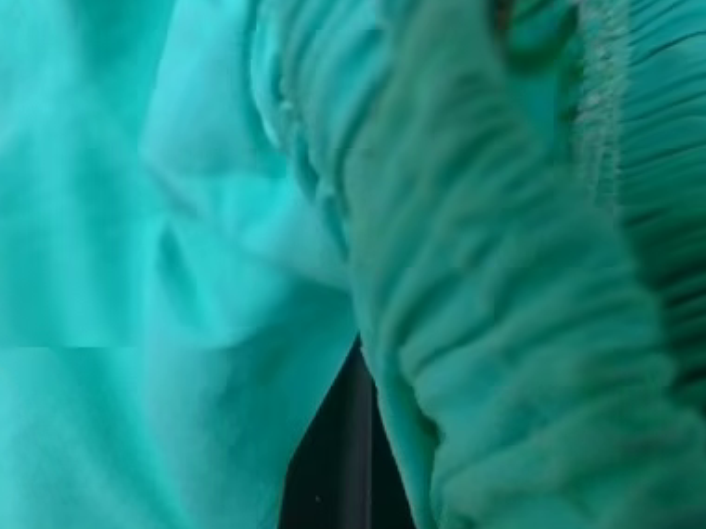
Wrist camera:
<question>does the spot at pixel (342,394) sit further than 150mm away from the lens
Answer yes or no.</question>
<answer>No.</answer>
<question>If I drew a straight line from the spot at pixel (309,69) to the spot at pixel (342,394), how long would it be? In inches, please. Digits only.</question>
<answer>1.2</answer>
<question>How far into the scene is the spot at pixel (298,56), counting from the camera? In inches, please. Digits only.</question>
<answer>2.7</answer>
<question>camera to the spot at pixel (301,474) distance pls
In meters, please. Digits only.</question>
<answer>0.067</answer>
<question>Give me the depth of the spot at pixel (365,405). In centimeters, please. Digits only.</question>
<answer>6.7</answer>
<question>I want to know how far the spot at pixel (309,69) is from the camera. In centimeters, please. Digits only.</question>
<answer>6.7</answer>
